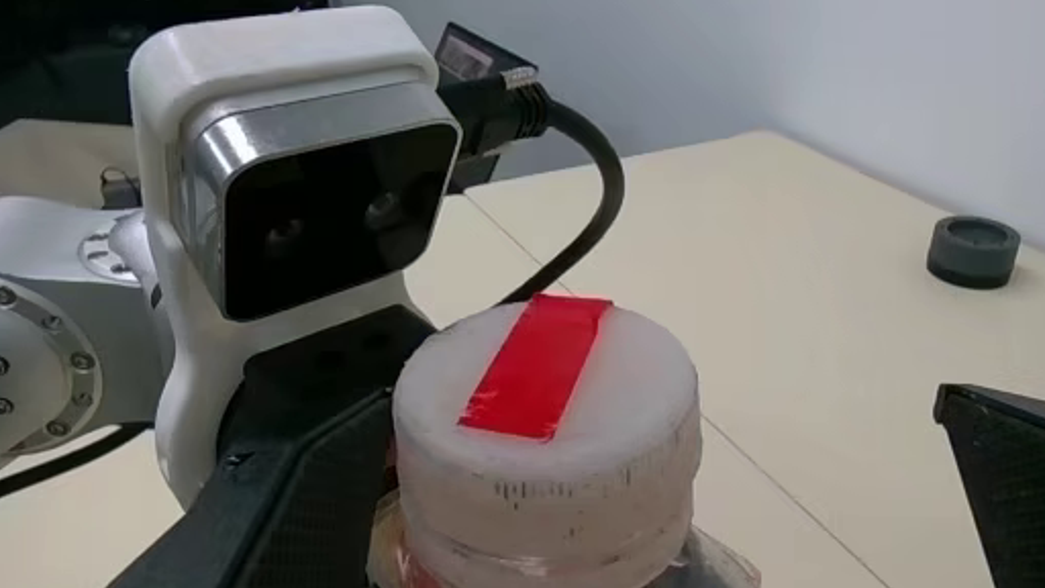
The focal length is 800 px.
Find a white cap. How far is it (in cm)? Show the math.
Pixel: (545, 437)
Edges: (399, 456), (699, 456)
Size in the image = 699 − 399 = 300 px
Actual size ≈ 3.8 cm
Depth = focal length × actual size / size in the image = 800 × 3.8 / 300 = 10.1 cm
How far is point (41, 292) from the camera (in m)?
0.200
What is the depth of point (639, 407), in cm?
9.8
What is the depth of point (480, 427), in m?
0.095
